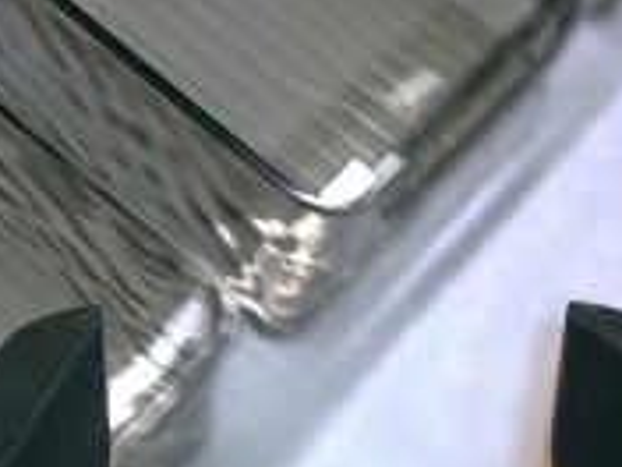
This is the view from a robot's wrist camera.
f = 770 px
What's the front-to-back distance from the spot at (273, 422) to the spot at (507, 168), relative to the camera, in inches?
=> approximately 2.2 in
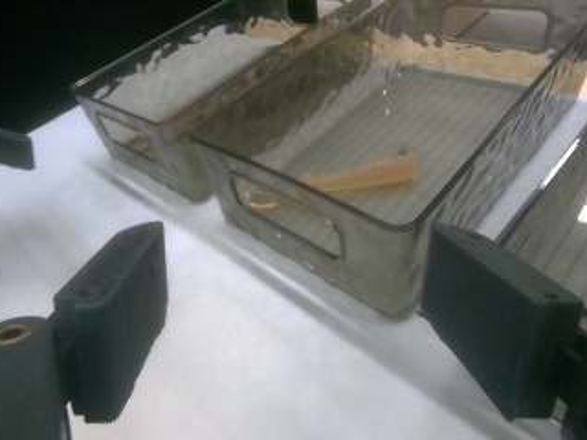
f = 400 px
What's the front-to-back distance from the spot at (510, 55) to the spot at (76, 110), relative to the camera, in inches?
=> approximately 5.1 in
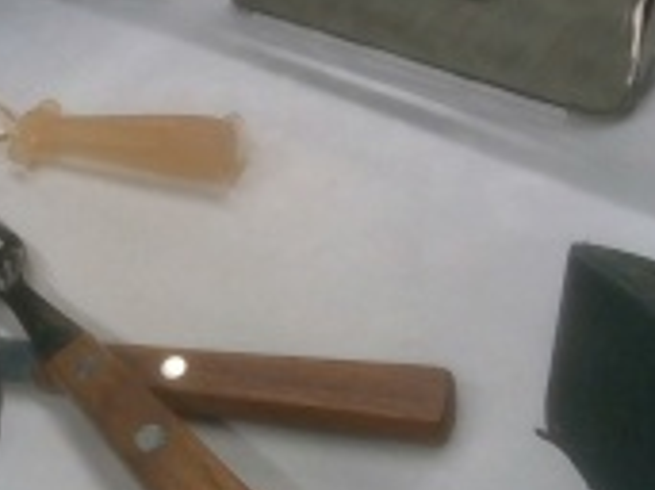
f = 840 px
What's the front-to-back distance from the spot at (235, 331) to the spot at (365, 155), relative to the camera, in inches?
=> approximately 1.4 in
